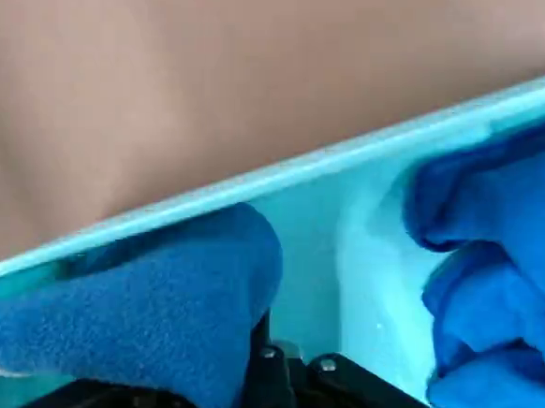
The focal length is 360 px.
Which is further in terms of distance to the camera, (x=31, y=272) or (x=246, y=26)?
(x=246, y=26)

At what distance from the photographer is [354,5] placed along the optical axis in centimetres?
18.3

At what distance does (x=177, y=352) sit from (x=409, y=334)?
0.17 meters

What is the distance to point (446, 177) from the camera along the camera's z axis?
0.19 m

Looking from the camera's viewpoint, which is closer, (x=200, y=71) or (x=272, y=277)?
(x=272, y=277)

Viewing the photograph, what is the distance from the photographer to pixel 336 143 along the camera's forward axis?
0.20 meters

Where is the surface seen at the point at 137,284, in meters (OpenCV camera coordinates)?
(-0.035, 0.021, 0.094)

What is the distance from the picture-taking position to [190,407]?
3.15 inches

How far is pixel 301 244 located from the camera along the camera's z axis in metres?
0.21

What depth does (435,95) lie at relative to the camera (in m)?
0.19

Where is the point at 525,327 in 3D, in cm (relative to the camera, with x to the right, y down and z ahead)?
(11.8, 5.8, 17.0)

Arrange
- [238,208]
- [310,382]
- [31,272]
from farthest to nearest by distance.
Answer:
[238,208] > [31,272] > [310,382]

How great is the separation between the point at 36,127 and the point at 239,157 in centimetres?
11.7

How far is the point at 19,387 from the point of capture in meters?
0.15

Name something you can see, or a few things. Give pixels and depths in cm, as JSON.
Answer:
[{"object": "cyan box", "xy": [312, 287], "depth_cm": 21.1}, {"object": "blue rag", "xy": [143, 314], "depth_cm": 8.8}]

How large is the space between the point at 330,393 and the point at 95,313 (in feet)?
0.21

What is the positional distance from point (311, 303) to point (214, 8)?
0.17 metres

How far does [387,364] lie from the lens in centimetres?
21.8
